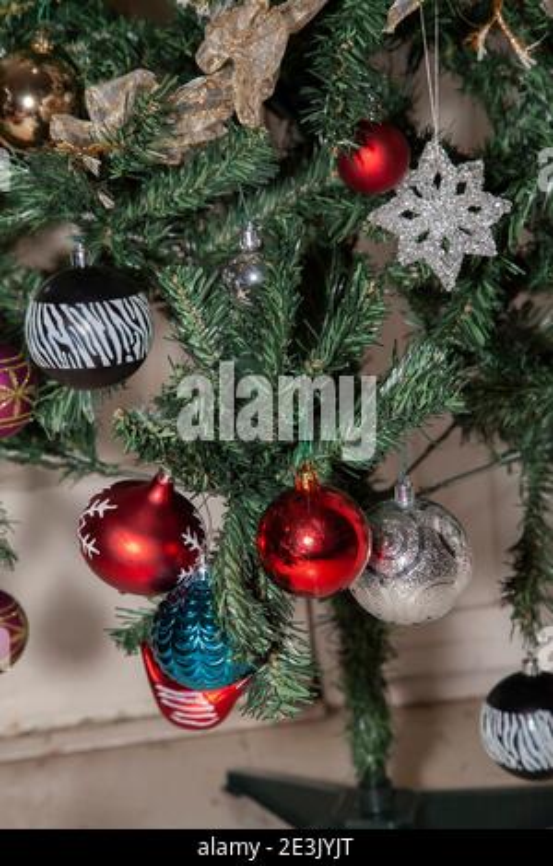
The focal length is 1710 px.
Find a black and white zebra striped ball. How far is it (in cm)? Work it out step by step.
Location: (89, 327)
Edge pixels: (26, 332), (152, 321)
Apparent span = sqrt((152 - 26)^2 + (332 - 321)^2) = 126 px
True span ≈ 6.9 cm
Distance from the camera = focal length * true span / apparent span = 1710 * 6.9 / 126 = 93.6 cm
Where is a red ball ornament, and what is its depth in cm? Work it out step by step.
Location: (141, 535)
Edge pixels: (80, 526), (201, 544)
Apparent span = sqrt((201 - 80)^2 + (544 - 526)^2) = 122 px
True span ≈ 6.9 cm
Distance from the camera = focal length * true span / apparent span = 1710 * 6.9 / 122 = 96.7 cm
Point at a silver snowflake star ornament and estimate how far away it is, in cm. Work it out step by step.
Location: (443, 214)
Edge pixels: (439, 144), (445, 288)
Apparent span = sqrt((445 - 439)^2 + (288 - 144)^2) = 144 px
True span ≈ 8.2 cm
Distance from the camera = focal length * true span / apparent span = 1710 * 8.2 / 144 = 97.4 cm
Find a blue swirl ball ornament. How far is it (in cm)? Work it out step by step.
Location: (194, 638)
Edge pixels: (177, 586), (211, 688)
Apparent span = sqrt((211 - 177)^2 + (688 - 586)^2) = 108 px
True span ≈ 6.0 cm
Distance from the camera = focal length * true span / apparent span = 1710 * 6.0 / 108 = 95.0 cm
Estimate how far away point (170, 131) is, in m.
0.94
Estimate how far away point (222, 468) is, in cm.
96.0
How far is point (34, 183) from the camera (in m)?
0.95
